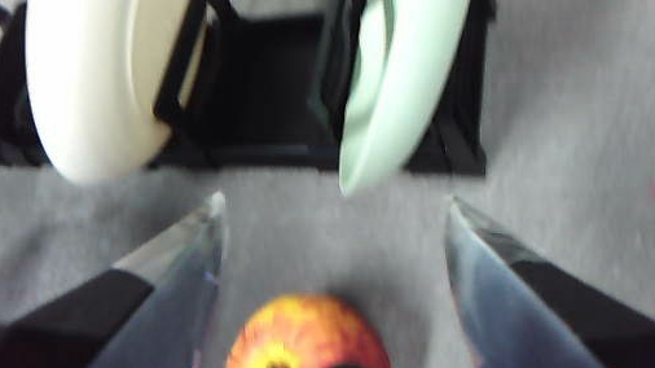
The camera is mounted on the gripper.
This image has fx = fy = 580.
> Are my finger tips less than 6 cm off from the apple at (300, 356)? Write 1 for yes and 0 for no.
0
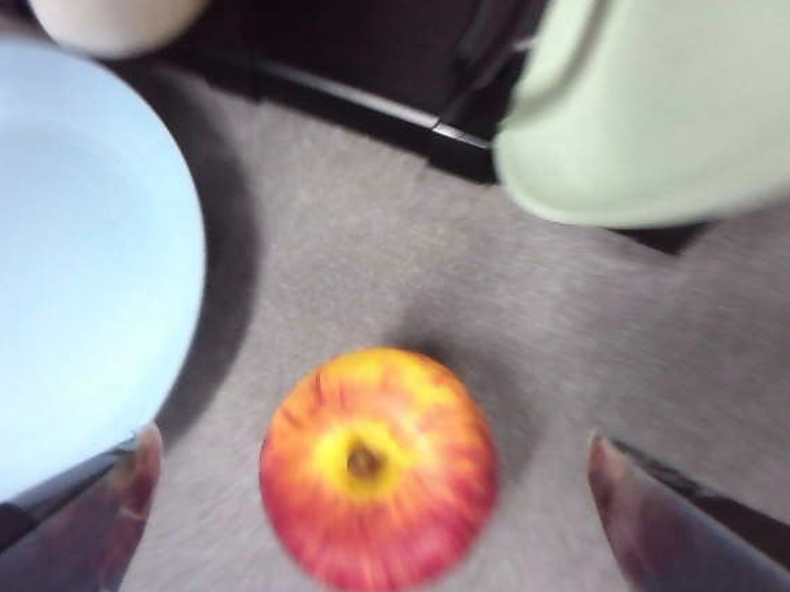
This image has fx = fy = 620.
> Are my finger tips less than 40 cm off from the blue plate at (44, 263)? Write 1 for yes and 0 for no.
1
